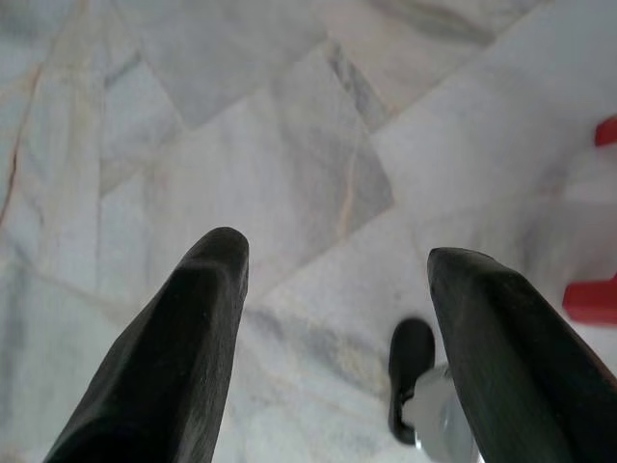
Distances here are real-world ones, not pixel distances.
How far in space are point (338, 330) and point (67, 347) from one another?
514 mm

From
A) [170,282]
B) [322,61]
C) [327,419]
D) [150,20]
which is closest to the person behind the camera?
[170,282]

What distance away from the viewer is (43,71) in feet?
2.71

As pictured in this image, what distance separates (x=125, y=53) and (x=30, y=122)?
0.25 meters

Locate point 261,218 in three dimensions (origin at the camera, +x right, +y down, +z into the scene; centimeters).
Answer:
(-8.8, -2.3, 70.8)

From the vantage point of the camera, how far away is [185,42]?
2.584ft

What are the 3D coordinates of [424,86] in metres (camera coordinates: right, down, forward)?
(0.204, -0.259, 0.698)

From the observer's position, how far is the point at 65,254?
75.7 centimetres

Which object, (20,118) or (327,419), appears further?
(20,118)

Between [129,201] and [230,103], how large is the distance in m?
0.27

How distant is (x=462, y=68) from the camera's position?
2.280 feet

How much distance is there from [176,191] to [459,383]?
0.72m

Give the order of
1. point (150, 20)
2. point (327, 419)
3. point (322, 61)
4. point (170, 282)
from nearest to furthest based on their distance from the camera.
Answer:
point (170, 282) → point (327, 419) → point (322, 61) → point (150, 20)

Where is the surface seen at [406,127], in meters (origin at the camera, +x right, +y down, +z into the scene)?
(0.169, -0.183, 0.693)

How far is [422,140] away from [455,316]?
0.65m

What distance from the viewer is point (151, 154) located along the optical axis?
0.76 metres

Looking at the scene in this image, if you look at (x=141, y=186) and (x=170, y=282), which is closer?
(x=170, y=282)

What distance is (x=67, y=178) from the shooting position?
78.0cm

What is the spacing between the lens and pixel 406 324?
2.125 feet

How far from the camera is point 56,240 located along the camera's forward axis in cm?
76.3

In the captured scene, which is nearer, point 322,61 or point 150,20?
point 322,61

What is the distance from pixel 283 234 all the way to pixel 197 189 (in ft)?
0.61

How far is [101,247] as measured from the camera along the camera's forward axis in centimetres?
74.7
